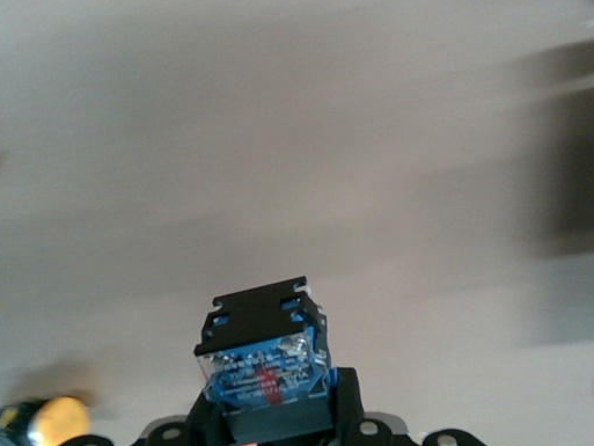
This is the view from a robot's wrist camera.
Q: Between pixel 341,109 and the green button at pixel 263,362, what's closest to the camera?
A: The green button at pixel 263,362
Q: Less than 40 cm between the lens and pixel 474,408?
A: Yes
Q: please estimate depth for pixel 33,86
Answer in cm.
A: About 21.7 cm
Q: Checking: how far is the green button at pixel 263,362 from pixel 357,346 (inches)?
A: About 6.9 in
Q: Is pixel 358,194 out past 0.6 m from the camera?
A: No
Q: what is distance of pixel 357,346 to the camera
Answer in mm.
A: About 294 mm
